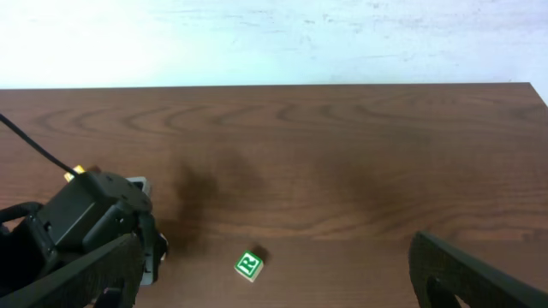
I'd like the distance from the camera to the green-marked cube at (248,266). Somewhere near 39.3 centimetres.
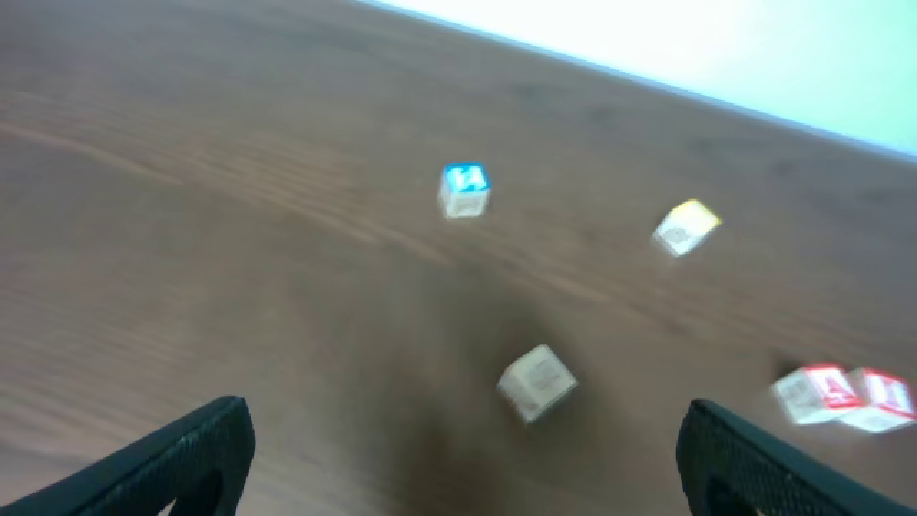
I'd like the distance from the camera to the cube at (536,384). Somewhere near 27.0 centimetres.
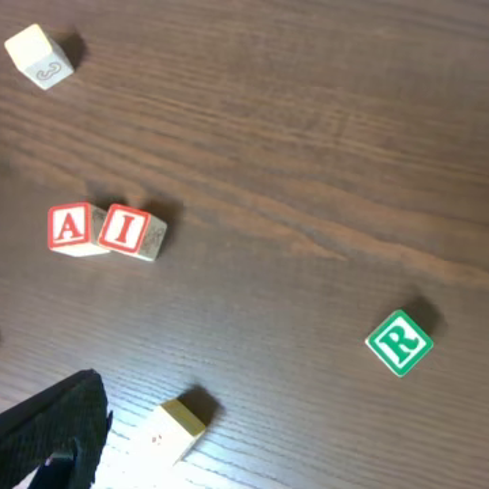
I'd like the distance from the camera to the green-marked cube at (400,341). Somewhere near 26.7 centimetres.
